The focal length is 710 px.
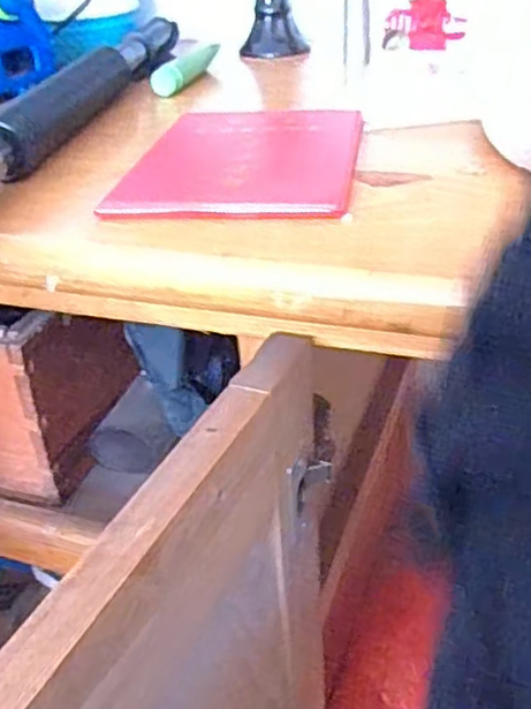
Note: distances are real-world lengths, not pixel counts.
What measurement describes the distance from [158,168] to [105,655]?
0.904 feet

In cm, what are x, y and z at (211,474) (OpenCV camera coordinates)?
(-2.2, 5.0, 28.8)

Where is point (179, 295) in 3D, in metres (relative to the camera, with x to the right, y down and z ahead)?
(-0.042, -0.028, 0.349)

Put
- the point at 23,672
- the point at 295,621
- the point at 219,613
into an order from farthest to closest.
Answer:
the point at 295,621 > the point at 219,613 > the point at 23,672

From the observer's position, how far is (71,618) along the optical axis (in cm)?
22.5

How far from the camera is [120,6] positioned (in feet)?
2.268

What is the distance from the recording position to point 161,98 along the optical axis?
0.594 m

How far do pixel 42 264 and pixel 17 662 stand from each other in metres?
0.210

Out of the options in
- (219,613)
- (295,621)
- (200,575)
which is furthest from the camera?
(295,621)

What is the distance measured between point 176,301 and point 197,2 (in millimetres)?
510

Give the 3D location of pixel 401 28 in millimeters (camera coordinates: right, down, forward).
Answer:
(121, -287, 662)

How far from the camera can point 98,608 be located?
0.230m

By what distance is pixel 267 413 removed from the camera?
332mm

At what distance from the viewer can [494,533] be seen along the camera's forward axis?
0.732 ft

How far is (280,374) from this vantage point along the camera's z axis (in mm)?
342

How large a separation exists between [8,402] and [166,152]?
0.222m

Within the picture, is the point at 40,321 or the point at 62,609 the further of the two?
the point at 40,321

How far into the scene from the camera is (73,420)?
575 mm

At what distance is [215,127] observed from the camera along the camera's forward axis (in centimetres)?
48.4

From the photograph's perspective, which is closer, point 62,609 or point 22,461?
point 62,609

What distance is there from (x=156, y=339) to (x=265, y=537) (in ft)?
0.706

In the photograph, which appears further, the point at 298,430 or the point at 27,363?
the point at 27,363

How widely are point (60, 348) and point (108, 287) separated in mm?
191
